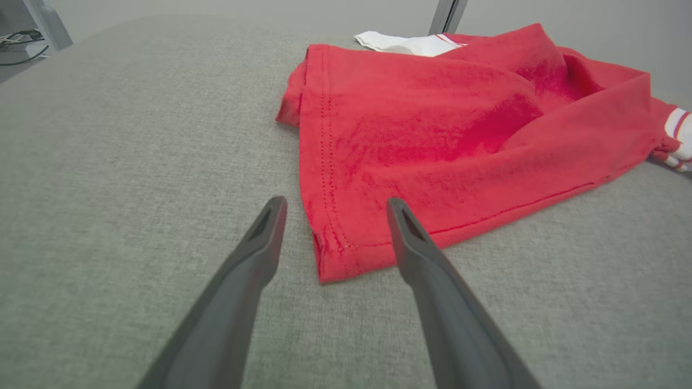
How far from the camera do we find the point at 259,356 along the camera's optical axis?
98 mm

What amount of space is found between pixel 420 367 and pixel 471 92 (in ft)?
0.549

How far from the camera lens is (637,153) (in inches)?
7.45

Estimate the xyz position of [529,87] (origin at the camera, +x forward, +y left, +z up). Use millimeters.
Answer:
(190, -133, 73)

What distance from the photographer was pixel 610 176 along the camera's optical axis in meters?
0.174

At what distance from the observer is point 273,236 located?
0.085 metres

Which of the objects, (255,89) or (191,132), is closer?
(191,132)

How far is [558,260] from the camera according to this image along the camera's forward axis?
0.133 metres

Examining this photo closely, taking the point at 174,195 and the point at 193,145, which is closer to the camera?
the point at 174,195

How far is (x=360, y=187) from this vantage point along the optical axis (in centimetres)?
14.2

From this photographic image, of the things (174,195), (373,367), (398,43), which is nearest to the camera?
(373,367)

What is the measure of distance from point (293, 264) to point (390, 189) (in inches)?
2.44

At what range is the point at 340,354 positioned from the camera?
101 mm

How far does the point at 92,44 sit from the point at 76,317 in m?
0.294

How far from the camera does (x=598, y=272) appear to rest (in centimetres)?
13.1

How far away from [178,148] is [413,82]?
6.13 inches

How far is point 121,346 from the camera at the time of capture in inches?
3.75

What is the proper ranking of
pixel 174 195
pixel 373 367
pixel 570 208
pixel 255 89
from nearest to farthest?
pixel 373 367 < pixel 174 195 < pixel 570 208 < pixel 255 89

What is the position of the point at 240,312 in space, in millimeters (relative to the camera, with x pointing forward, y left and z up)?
(66, 26, -31)

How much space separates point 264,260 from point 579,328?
0.458 ft

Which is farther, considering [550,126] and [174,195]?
[550,126]

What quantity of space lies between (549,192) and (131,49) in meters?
0.362

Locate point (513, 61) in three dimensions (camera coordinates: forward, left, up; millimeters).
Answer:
(203, -131, 98)
